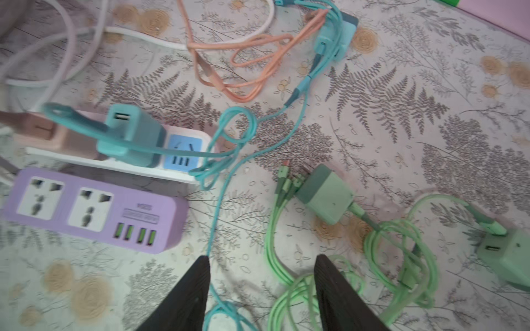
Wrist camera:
Is the teal charger seen at (341, 31) further left than the gripper is? Answer yes or no.
no
how far forward along the gripper's pointing direction is the teal plug relative to the finger tips
Measure in m.
0.080 m
aligned with the teal plug within 0.05 m? Answer yes or no.
no
According to the camera on the gripper, do we move up or down to point at the teal charger seen at (341, 31)?
up
sideways move needed to align with the loose green charger seen at (323, 194), in m?
0.064 m to the right
0.2 m forward along the gripper axis — would that still leave it short of the loose green charger seen at (323, 194)? Answer yes or no.
no
